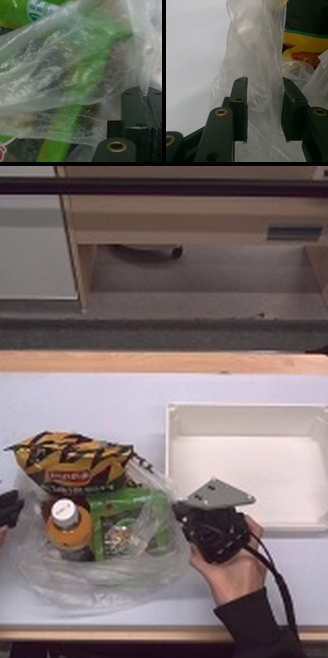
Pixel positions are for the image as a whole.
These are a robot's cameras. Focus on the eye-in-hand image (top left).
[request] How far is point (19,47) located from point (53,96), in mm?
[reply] 26 mm.
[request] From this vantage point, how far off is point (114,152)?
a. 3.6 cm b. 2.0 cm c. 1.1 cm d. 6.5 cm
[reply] d
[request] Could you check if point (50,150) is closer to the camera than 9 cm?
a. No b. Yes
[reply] a
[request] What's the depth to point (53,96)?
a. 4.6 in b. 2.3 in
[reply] a
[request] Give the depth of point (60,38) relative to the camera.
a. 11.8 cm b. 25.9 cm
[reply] a
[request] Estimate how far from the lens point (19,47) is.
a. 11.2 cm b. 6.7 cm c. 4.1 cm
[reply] a
